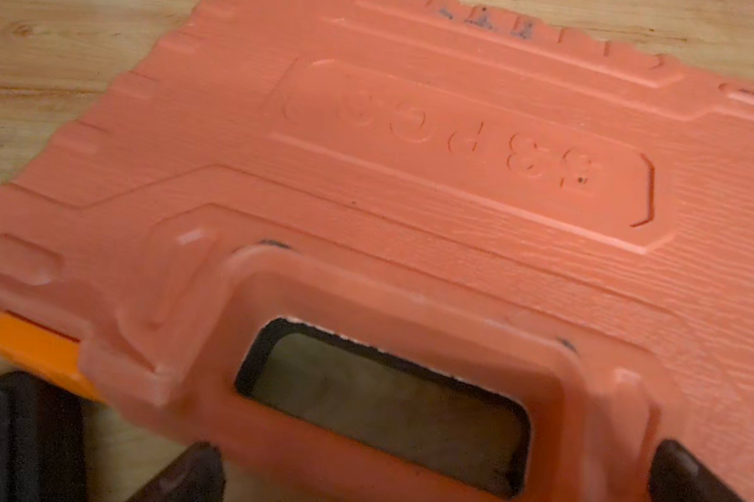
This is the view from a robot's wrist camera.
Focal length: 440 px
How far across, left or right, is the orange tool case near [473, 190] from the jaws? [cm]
1.3 centimeters to the right
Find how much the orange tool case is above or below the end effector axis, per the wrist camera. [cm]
3.1 centimeters up
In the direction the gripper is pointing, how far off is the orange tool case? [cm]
approx. 6.9 centimeters
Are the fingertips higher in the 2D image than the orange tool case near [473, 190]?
no
